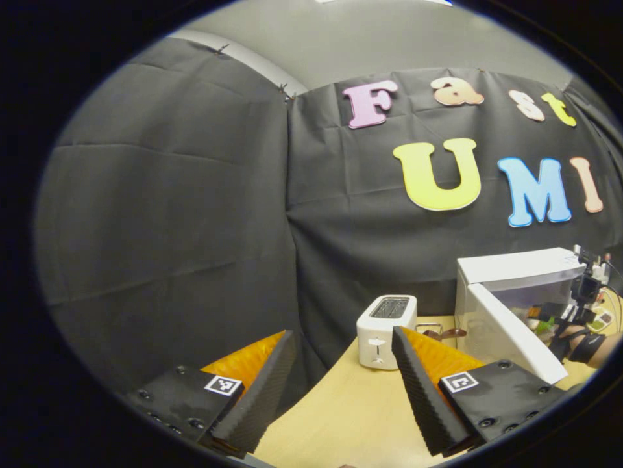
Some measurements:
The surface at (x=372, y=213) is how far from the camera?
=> 76.4 cm
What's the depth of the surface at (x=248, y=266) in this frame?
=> 70.4 cm
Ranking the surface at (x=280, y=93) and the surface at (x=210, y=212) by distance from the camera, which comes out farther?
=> the surface at (x=280, y=93)
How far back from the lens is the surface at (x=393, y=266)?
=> 72.9 cm
